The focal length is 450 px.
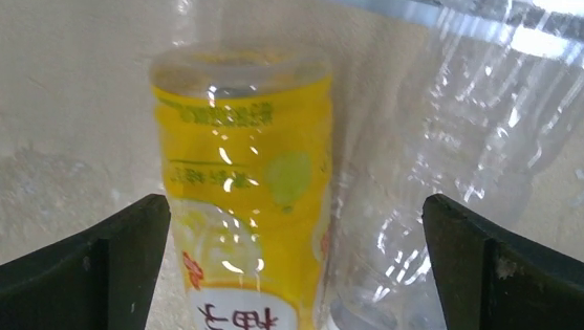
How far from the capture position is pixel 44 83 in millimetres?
224

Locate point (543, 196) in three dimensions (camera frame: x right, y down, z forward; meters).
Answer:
(0.120, 0.015, 0.213)

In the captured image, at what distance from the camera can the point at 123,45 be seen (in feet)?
0.701

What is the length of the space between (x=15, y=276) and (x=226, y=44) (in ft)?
0.483

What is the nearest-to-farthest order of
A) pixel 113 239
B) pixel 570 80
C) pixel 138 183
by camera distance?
1. pixel 113 239
2. pixel 570 80
3. pixel 138 183

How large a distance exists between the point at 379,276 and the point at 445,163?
6.3 centimetres

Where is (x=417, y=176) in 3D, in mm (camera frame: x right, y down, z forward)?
(61, 6, 218)

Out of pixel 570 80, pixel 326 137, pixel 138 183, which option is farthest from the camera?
pixel 138 183

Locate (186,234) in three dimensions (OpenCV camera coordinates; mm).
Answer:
(-39, 26, 170)

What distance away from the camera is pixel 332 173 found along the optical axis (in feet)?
0.728

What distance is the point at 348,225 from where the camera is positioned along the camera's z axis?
9.07 inches

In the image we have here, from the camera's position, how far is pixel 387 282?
19.6 cm

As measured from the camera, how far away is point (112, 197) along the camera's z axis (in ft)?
0.789

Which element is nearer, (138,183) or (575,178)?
(575,178)

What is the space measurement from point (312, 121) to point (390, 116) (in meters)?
0.066

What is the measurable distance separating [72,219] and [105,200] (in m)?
0.024

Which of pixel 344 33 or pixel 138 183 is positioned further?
pixel 138 183

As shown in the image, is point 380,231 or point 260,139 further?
point 380,231

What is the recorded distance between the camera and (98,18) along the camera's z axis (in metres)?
0.211

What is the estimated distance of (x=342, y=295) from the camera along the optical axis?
0.200 meters

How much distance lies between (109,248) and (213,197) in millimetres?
54

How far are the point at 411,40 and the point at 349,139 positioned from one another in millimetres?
53

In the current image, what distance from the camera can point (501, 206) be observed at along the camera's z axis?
8.57 inches
